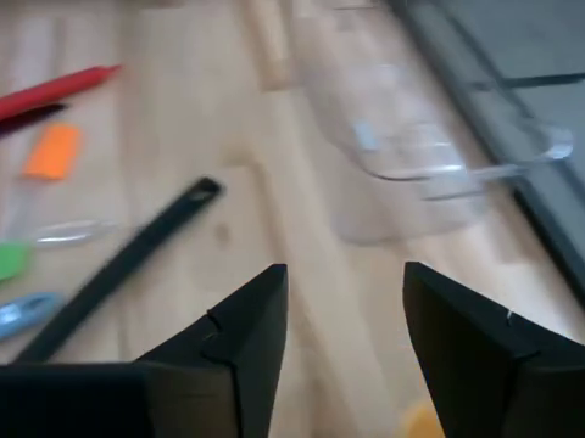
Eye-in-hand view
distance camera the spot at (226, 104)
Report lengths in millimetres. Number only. 419
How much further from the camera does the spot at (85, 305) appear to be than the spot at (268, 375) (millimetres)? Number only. 207
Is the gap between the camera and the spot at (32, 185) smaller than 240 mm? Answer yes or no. No
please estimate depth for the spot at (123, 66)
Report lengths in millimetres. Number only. 437
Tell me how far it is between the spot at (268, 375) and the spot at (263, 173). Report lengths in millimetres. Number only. 302
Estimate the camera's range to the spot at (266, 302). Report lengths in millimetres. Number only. 81
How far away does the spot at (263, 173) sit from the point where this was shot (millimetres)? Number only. 375
